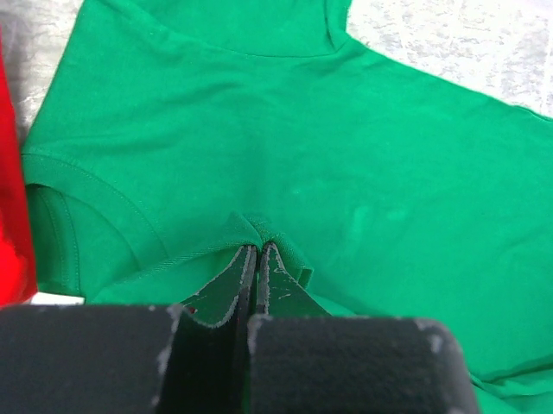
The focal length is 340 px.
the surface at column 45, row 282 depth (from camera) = 20.7 cm
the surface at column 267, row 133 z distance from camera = 26.9 cm
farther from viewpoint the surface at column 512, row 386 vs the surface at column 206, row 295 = the surface at column 512, row 386
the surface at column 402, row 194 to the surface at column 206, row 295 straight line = 26.2 cm
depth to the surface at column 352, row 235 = 28.7 cm
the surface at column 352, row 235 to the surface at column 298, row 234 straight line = 5.0 cm
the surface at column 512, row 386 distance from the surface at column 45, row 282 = 41.0 cm
